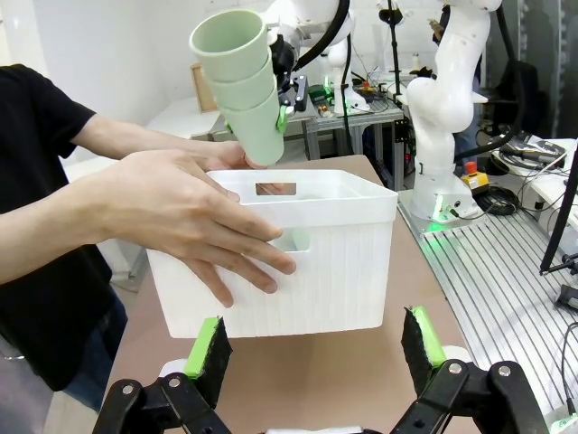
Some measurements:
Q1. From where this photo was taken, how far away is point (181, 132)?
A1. 1.953 m

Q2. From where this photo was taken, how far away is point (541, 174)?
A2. 0.857 m

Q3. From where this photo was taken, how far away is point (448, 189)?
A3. 0.872 m

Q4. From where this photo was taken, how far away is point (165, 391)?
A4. 0.085 m

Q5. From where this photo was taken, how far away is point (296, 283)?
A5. 0.302 m

